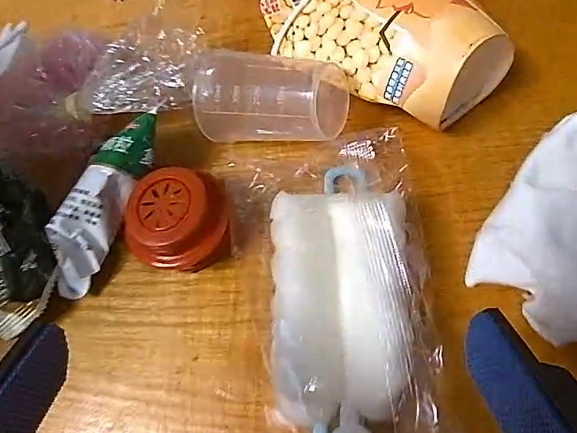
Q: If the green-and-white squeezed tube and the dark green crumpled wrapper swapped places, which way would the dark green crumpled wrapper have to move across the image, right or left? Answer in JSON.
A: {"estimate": "right"}
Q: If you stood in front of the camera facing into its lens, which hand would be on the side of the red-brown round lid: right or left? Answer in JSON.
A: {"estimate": "right"}
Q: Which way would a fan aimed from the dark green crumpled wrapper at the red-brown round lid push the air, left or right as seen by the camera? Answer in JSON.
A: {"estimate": "right"}
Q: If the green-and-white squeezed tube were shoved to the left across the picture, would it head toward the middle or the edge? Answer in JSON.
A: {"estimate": "the edge"}
